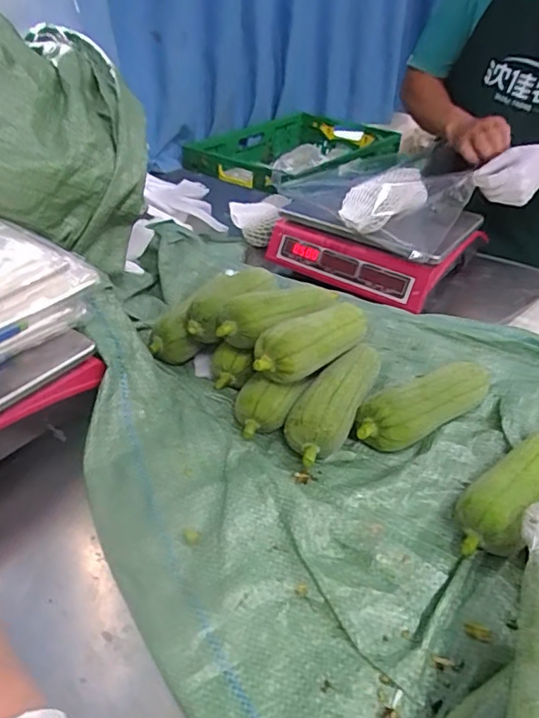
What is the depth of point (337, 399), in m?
0.617
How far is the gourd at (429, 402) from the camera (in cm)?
63.3
